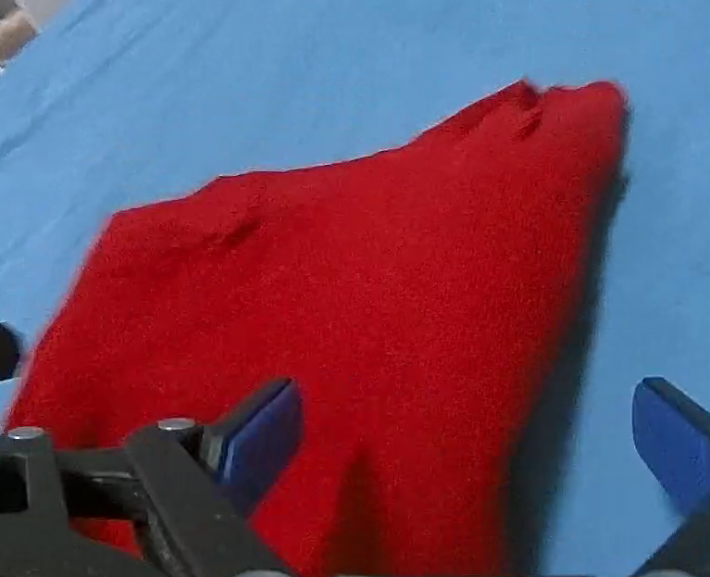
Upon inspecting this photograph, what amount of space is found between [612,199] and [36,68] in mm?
694

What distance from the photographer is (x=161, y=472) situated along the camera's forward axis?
8.5cm

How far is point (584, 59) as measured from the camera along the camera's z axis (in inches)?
12.42

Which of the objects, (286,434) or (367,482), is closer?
(286,434)

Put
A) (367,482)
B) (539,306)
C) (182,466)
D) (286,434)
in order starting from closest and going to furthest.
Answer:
(182,466) → (286,434) → (367,482) → (539,306)

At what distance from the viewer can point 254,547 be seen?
6.9 cm

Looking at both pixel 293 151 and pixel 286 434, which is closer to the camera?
pixel 286 434

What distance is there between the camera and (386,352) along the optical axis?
0.661 ft

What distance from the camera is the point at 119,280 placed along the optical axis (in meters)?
0.27

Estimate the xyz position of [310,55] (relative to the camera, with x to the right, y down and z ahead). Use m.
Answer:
(-0.032, -0.154, 0.447)

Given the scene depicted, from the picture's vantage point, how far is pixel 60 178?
487 millimetres

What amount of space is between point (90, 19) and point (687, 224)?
2.466ft

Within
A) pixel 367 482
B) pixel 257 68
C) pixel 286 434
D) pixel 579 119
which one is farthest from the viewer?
pixel 257 68

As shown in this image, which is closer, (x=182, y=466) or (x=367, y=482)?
(x=182, y=466)

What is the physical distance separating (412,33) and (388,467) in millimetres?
312

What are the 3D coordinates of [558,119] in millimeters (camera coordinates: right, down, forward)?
(81, -68, 265)

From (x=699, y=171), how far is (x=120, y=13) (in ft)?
2.27

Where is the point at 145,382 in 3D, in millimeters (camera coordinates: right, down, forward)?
(-72, 33, 230)

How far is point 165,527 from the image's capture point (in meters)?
0.07

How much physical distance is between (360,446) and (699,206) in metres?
0.15

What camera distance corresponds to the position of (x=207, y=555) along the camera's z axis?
0.224ft

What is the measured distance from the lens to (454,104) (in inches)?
13.08

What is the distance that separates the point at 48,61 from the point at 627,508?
75.4 cm
